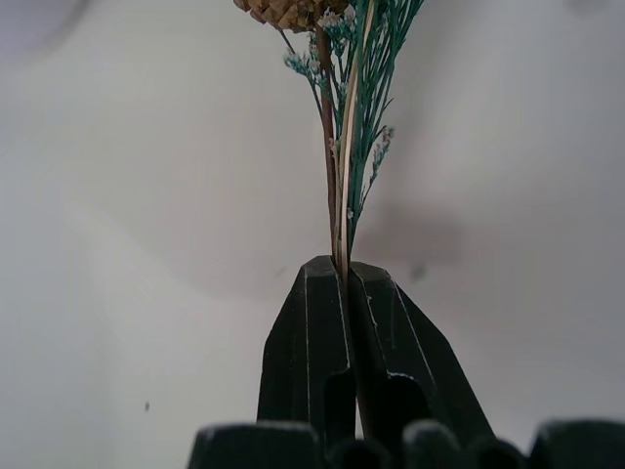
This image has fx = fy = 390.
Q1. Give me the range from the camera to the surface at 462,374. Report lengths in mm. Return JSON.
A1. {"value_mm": 63}

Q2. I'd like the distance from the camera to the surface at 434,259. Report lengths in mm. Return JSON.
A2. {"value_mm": 121}

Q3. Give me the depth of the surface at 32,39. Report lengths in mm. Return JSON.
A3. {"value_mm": 146}

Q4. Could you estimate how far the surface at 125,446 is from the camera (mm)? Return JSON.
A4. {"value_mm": 141}

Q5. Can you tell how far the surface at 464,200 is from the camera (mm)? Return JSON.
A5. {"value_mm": 120}

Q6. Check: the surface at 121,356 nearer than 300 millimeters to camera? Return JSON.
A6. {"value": true}

